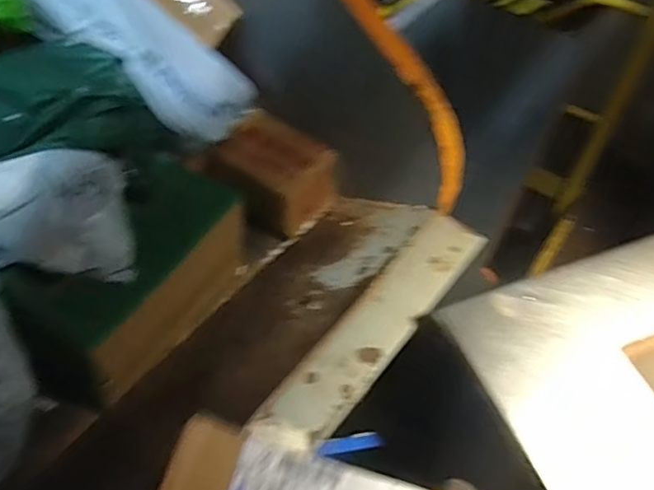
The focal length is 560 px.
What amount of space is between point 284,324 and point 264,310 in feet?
0.150

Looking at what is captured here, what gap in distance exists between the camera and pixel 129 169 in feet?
2.126

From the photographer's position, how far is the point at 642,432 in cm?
54.7

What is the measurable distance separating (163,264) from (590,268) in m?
0.489

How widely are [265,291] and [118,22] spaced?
36.0 cm

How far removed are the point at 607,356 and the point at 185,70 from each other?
1.900 ft

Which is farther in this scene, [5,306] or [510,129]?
[510,129]

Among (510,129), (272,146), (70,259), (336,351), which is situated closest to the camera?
(70,259)

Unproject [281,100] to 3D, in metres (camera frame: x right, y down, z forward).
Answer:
(-0.070, -0.223, 0.870)

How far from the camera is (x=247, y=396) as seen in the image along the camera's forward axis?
591 millimetres

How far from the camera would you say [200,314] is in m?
0.716

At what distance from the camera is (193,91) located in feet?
2.302

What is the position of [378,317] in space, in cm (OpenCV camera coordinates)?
(5.9, 8.4, 64.2)

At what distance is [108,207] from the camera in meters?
0.583

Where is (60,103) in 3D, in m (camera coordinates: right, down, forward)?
(-0.246, -0.131, 0.519)

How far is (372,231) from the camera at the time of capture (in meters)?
0.753

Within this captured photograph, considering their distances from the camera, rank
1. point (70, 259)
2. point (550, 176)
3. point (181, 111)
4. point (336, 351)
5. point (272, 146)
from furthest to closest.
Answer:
point (550, 176) → point (272, 146) → point (181, 111) → point (336, 351) → point (70, 259)

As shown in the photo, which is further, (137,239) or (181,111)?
(181,111)

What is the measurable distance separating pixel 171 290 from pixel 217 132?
213 millimetres

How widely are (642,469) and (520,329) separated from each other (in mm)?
169

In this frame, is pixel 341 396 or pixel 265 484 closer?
pixel 265 484

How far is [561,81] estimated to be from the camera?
1452mm

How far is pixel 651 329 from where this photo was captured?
0.616m
